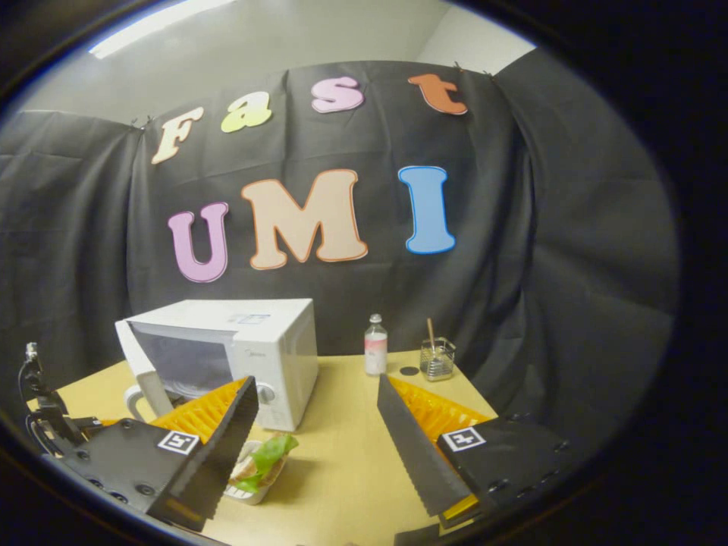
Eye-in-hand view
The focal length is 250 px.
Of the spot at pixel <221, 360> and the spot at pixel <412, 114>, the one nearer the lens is the spot at pixel <221, 360>.
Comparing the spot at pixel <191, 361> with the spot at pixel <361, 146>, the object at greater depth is the spot at pixel <361, 146>.
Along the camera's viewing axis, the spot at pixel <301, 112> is 25.9 inches out.
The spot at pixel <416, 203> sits 26.5 inches from the camera.
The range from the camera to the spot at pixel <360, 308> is 28.0 inches.
